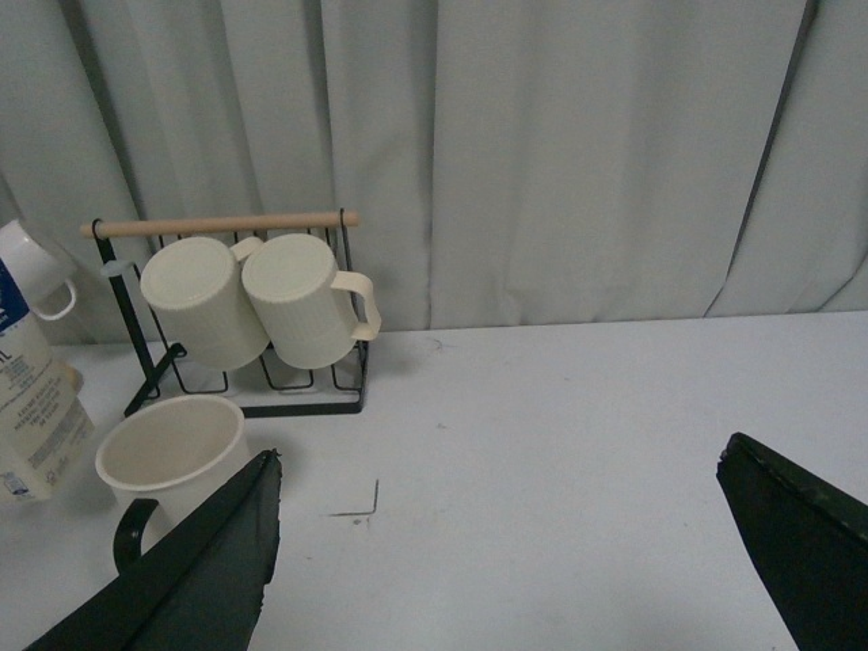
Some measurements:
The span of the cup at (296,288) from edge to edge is eighty-five millimetres.
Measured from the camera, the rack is five hundred thirty-one millimetres away.
